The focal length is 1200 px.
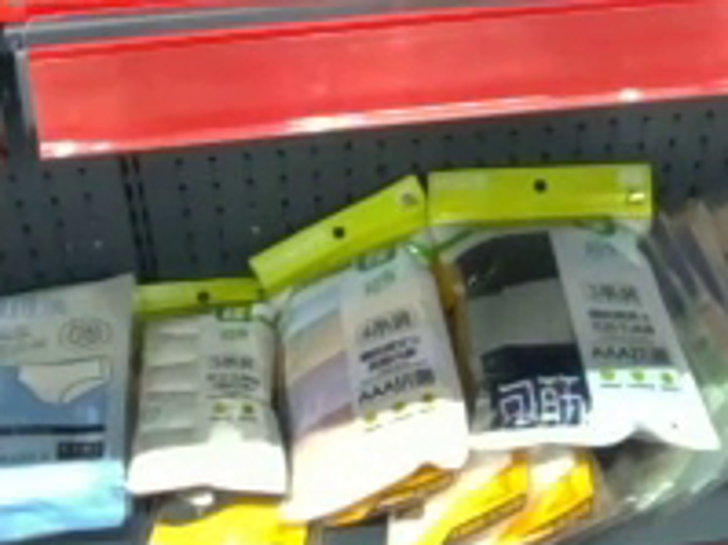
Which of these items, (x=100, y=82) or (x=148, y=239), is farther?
(x=148, y=239)

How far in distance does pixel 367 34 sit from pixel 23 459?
424 millimetres

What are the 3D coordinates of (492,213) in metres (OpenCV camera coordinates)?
(0.084, -0.040, 0.822)

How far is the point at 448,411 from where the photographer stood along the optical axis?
0.707 meters

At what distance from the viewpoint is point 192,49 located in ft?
1.371

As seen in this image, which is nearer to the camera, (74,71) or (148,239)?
(74,71)

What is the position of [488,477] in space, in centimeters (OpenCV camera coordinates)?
(6.9, 11.7, 69.8)

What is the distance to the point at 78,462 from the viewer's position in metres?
0.732

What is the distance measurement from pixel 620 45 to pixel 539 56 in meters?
0.030

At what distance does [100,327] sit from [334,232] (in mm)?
170

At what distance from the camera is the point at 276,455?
74.2 centimetres

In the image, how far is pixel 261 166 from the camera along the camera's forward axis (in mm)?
823

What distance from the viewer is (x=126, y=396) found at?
76.7 centimetres

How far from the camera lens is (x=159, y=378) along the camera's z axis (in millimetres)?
778

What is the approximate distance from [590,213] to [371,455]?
237 millimetres

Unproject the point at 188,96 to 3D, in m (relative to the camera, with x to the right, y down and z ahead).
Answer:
(-0.063, -0.062, 0.425)

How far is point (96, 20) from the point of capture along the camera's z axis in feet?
1.382

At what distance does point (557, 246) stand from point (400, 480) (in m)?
0.187

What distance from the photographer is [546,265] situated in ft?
2.516

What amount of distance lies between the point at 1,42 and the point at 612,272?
0.453 metres
